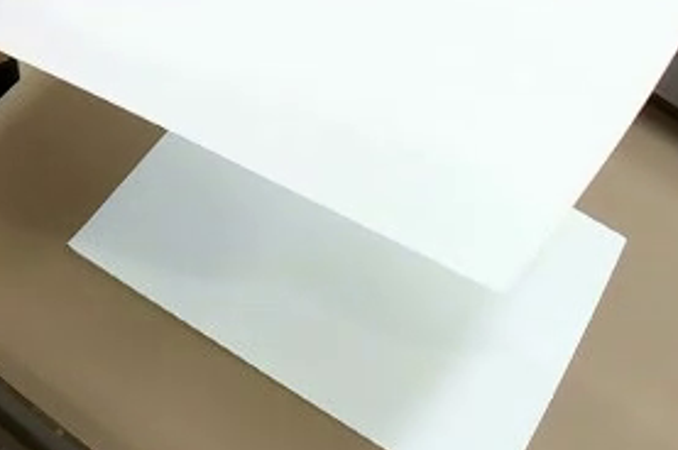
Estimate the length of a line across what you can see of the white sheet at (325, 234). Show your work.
Physical size ≈ 30.0 cm
Opposite edges: (165, 137), (560, 378)
Size in the image = √((560 - 165)² + (378 - 137)²) = 463 px
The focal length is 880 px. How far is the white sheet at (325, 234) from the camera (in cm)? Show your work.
Distance from the camera = focal length × physical size / size in the image = 880 × 30.0 / 463 = 57.0 cm
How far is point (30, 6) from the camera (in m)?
0.351
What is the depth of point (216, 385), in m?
0.508
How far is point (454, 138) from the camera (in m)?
0.342
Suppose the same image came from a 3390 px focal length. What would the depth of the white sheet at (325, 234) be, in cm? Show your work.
Distance from the camera = focal length × physical size / size in the image = 3390 × 30.0 / 463 = 219.7 cm
